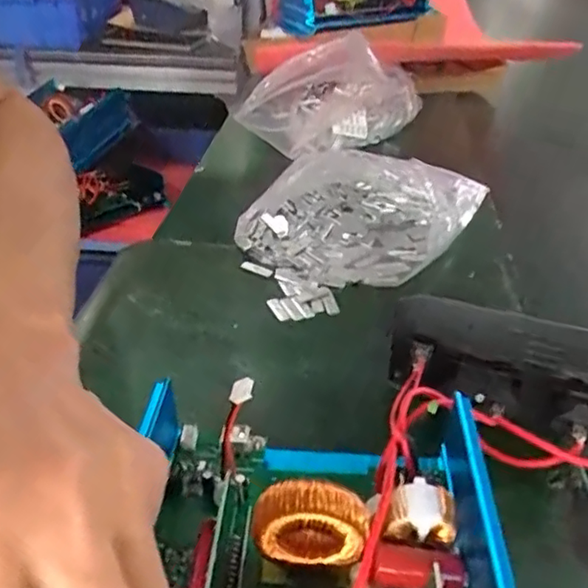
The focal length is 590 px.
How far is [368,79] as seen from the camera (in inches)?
22.64

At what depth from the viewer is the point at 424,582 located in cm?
21.2

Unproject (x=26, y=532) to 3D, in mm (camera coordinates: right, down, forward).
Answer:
(-63, 56, 140)

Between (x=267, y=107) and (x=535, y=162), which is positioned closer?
(x=267, y=107)

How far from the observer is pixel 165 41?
3.108 ft

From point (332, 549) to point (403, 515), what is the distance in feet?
0.098

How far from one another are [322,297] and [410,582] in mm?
221

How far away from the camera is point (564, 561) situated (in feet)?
0.832

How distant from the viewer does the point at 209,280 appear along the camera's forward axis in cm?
42.5

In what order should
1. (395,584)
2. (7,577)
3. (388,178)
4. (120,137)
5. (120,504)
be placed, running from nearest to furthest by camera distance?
1. (7,577)
2. (120,504)
3. (395,584)
4. (388,178)
5. (120,137)

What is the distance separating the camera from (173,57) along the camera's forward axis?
3.094 ft

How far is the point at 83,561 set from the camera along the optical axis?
5.66 inches

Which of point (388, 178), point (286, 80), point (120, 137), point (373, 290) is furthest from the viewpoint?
point (120, 137)

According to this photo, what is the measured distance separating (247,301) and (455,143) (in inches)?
23.75

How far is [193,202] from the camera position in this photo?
0.887 metres

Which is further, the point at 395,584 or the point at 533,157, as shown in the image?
the point at 533,157

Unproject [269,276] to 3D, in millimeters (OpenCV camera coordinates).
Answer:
(-17, -13, 429)

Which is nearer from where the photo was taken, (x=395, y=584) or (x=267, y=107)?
(x=395, y=584)

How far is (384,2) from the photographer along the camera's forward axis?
64.2 centimetres

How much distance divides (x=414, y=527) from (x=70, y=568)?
0.419 ft

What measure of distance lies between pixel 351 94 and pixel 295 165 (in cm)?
10.0

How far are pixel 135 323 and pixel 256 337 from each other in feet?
0.272

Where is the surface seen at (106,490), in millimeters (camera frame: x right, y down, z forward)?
(-50, 53, 159)
